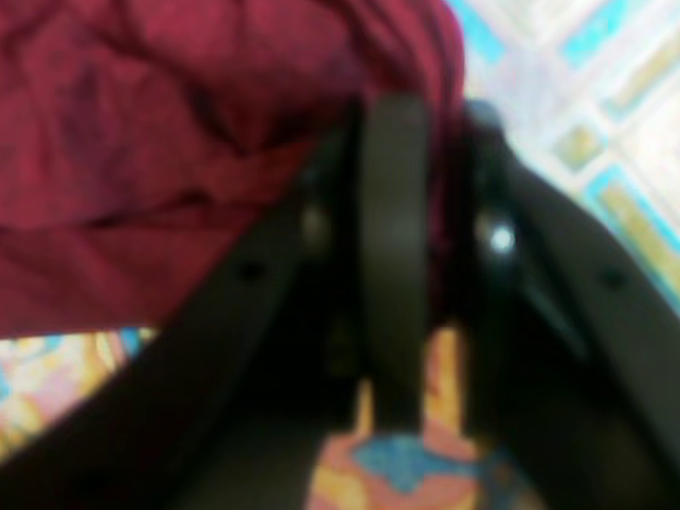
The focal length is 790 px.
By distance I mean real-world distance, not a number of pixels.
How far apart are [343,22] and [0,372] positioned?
0.112 metres

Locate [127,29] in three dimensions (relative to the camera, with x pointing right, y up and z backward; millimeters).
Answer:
(-39, 42, -150)

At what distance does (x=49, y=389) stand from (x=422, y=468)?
82 millimetres

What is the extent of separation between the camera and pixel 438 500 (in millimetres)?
161

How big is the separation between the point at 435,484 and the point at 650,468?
0.340 ft

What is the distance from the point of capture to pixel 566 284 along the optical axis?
0.078 meters

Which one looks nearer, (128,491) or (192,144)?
(128,491)

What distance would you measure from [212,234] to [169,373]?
0.082 metres

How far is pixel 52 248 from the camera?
0.536 feet

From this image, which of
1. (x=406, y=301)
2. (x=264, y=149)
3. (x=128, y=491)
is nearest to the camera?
(x=128, y=491)

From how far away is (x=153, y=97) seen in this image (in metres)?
0.152

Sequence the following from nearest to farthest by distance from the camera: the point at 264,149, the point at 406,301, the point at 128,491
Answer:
the point at 128,491, the point at 406,301, the point at 264,149

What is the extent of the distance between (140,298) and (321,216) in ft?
0.244

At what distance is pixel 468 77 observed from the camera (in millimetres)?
147

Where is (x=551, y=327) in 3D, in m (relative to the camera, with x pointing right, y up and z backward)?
(0.021, -0.007, -0.078)

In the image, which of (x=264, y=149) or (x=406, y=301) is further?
(x=264, y=149)

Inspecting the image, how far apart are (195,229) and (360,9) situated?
5.4cm

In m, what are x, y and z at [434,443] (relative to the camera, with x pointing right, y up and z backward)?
(0.019, -0.037, -0.160)

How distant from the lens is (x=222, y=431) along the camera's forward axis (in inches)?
2.64

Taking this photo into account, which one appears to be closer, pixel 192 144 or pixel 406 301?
pixel 406 301

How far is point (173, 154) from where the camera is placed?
0.503 ft

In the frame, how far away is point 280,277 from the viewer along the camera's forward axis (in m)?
0.084

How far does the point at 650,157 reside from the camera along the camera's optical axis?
0.454ft
